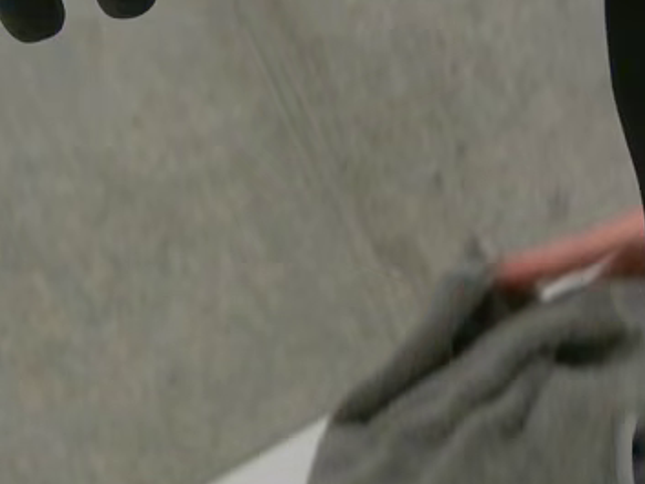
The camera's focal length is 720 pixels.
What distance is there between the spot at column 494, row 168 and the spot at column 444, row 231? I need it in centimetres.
Around 8.3 centimetres.
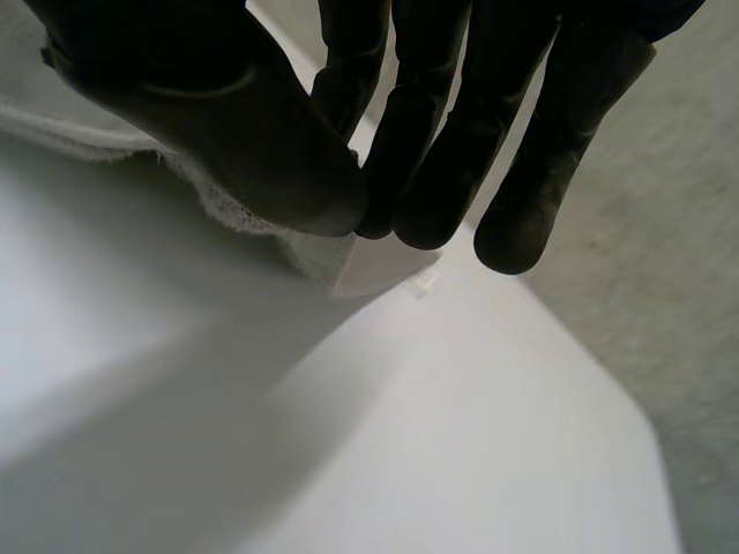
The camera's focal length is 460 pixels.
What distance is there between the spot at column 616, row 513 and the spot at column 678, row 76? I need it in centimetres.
Around 48.6 centimetres.
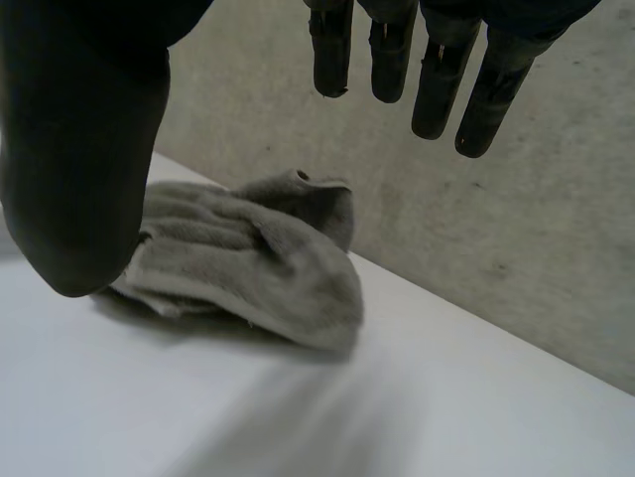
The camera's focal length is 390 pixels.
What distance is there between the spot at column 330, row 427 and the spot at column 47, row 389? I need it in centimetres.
Around 16.8 centimetres.
